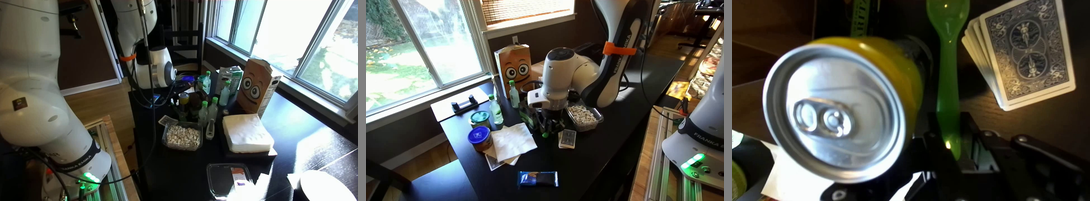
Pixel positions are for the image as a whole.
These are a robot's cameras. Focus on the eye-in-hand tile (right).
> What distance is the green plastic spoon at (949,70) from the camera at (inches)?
That's 6.3 in.
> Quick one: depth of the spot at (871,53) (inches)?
The camera is 2.8 in from the spot at (871,53).
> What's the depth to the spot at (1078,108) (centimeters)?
19.9 cm from the camera.
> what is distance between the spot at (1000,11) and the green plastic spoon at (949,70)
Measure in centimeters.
Looks like 6.9 cm.
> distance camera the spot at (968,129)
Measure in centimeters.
It's roughly 14.3 cm from the lens.
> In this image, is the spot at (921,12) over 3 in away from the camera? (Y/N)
Y
